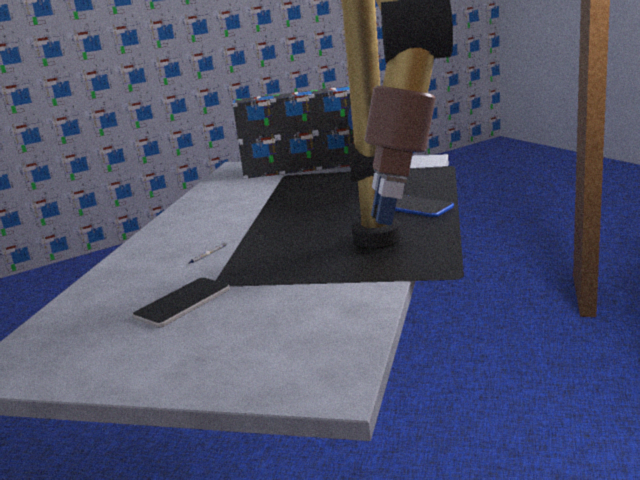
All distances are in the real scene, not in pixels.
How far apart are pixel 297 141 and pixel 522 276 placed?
1.785m

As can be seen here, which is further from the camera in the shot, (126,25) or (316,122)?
(126,25)

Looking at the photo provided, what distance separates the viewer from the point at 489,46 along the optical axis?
17.353 ft

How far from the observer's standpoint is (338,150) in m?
1.861

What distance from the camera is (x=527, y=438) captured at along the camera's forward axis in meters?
2.232

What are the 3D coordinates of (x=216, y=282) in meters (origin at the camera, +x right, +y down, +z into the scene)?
(-0.180, 0.074, 1.261)

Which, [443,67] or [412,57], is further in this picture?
[443,67]

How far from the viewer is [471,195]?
14.355 ft

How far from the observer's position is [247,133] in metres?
1.829

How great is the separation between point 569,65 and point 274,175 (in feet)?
11.852

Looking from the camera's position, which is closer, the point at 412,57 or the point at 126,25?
the point at 412,57

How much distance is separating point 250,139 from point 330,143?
204mm

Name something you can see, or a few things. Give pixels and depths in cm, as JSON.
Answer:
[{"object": "box", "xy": [293, 132], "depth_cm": 183.6}]

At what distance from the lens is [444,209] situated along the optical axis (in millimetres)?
1485

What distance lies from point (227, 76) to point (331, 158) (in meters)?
2.605

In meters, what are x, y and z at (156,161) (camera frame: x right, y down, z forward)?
(-0.950, -0.456, 4.202)

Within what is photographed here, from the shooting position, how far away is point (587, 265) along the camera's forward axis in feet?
9.173

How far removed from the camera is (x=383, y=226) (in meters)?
1.353
